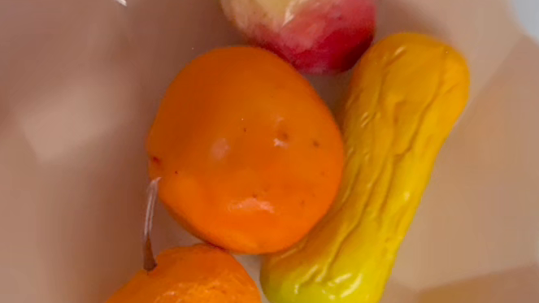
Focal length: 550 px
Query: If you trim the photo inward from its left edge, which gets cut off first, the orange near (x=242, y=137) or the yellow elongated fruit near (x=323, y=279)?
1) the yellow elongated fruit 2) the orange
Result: 2) the orange
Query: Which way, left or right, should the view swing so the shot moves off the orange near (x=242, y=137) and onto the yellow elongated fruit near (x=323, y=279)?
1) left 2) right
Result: 2) right
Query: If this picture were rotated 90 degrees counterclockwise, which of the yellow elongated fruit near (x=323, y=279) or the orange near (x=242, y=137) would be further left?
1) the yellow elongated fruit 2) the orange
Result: 2) the orange
